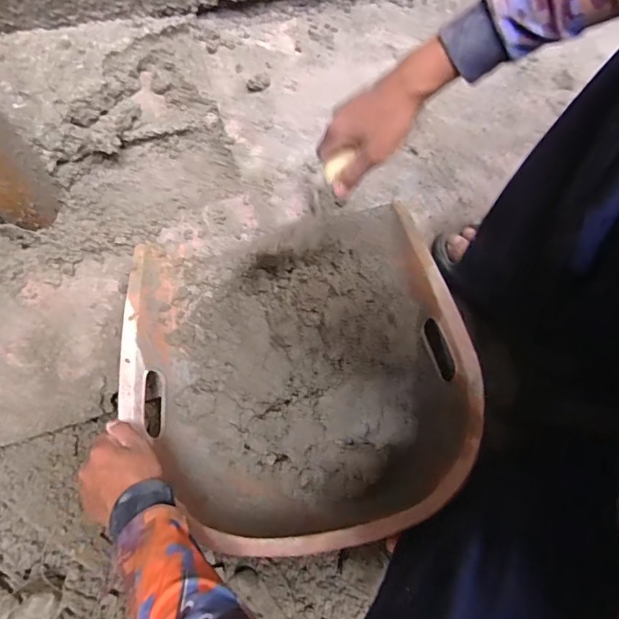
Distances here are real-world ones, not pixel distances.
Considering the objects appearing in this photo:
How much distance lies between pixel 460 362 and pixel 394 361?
0.079m

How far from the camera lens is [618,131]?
299 mm

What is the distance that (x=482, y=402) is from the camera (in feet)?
1.686

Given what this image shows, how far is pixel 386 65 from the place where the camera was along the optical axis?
759 millimetres

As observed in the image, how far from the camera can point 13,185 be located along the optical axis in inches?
22.76

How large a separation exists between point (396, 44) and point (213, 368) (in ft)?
2.026

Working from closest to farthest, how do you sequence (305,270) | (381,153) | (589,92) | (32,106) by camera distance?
(589,92)
(381,153)
(305,270)
(32,106)

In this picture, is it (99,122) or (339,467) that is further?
(99,122)

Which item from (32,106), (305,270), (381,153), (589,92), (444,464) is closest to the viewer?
(589,92)

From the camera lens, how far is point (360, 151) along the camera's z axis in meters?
0.441

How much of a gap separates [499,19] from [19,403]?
0.683 m

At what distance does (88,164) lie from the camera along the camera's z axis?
680mm

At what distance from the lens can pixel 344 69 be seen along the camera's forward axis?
74.6 centimetres

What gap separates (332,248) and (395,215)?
0.333 ft

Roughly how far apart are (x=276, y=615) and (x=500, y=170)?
28.30 inches

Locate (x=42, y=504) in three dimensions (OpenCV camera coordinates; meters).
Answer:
(-0.359, 0.262, 0.613)

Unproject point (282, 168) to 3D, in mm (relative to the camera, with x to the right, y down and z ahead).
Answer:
(-42, -215, 700)

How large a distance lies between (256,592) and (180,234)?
49.1 cm

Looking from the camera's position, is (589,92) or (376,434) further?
(376,434)

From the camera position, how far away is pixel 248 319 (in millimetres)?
542

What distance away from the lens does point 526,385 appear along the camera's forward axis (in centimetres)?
55.0

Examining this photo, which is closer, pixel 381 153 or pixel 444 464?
pixel 381 153

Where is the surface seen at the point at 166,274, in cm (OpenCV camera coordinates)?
(-19.5, -4.8, 62.4)
